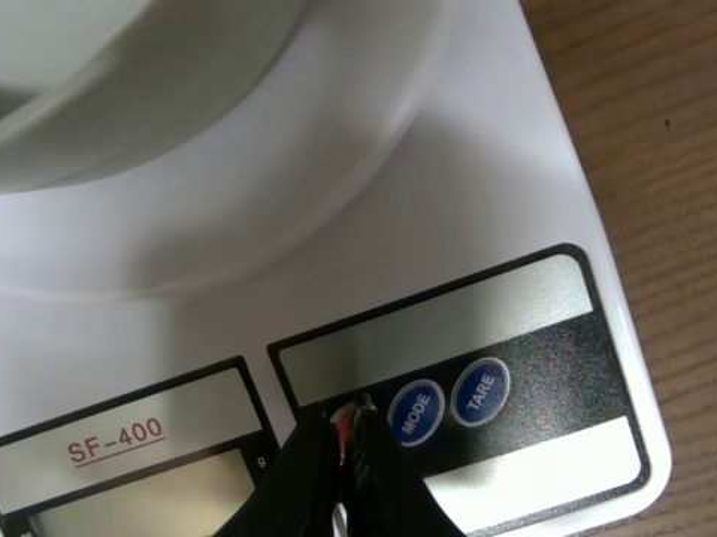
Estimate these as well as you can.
camera depth of the blue MODE button at pixel (416,410) (centimeters) ... 10.4
less depth (pixel (649,170) vs pixel (345,63)) ... pixel (345,63)
3D dist the blue MODE button at pixel (416,410) to pixel (293,495) (centimeters) ... 4.7
estimated 3D distance, the TARE button at pixel (480,393) to pixel (649,170) (centimeters) ... 7.0
sensor-to-pixel (548,476) distance (centimeters) ... 10.5
less depth (pixel (293,495) vs pixel (305,425)) ... pixel (293,495)
pixel (305,425) to pixel (154,333) straight line (centimeters) ... 4.2
camera range to the TARE button at pixel (480,393) (centimeters) ... 10.3
